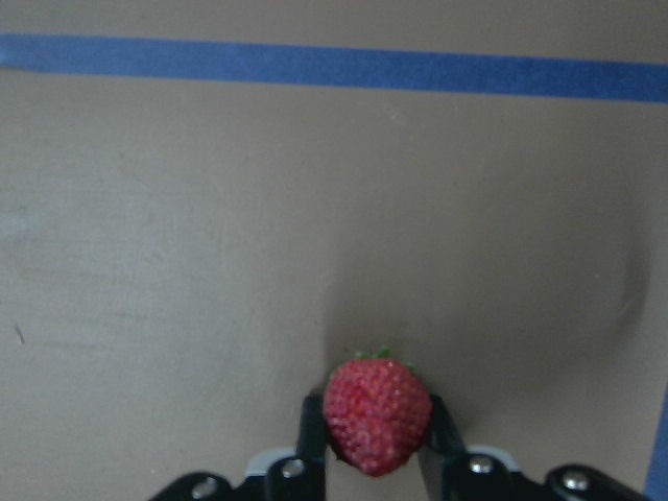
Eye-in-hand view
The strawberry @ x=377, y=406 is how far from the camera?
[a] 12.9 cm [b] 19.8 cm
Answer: [a]
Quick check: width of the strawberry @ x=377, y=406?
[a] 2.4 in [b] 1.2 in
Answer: [b]
